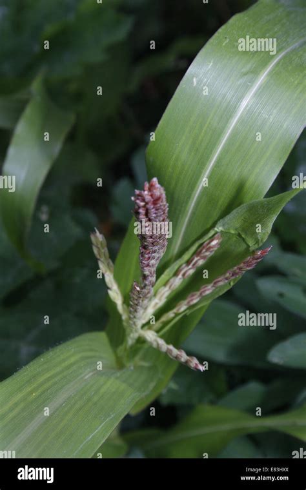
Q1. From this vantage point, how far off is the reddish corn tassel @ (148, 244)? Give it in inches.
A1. 24.5 inches

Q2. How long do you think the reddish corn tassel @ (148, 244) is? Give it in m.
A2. 0.120 metres

